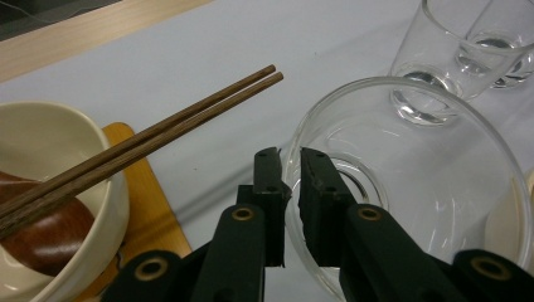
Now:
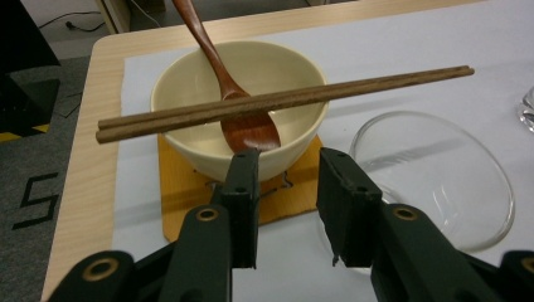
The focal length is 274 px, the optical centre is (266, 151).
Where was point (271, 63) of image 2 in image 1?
[55, 125]
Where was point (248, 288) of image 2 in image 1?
out of view
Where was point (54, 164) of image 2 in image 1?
out of view
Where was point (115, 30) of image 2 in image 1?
out of view
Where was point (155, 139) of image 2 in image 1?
out of view
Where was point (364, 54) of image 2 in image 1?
[218, 51]
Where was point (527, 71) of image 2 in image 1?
[393, 36]
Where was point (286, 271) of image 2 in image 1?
out of view
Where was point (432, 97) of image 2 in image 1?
[296, 95]
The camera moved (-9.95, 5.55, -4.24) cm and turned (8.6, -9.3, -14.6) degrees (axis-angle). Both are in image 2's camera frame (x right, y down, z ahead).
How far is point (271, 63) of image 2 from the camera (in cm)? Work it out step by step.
Match in image 1: (55, 125)
Lens distortion: small
With the camera's turn undone = (55, 125) rotated by (-8.6, 9.3, 14.6) degrees = (127, 125)
Disparity in x = 127 - 271 = -144 px
Pixels from centre = 127 - 266 = -139 px
Depth = (focal length * move right - pixels from centre * move ahead) / disparity = (274 * (-9.95) - (-139) * (-4.24)) / (-144) = (-2726.3 - 589.36) / (-144) = -3315.66 / (-144) = 23.0 cm
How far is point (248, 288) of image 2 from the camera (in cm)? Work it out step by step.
Match in image 1: out of view, so can't triangulate
Depth: about 17.6 cm
